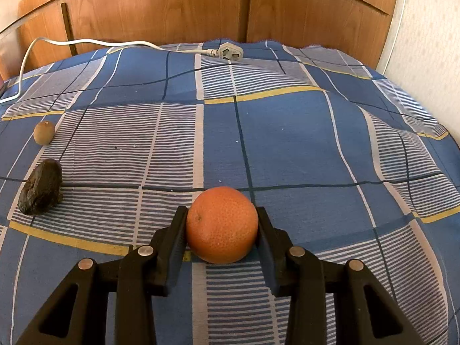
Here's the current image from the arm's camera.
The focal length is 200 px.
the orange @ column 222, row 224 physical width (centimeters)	3.6
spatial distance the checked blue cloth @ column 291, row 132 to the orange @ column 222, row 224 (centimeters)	12.5
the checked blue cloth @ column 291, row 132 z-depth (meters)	0.182
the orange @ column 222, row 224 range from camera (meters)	0.091
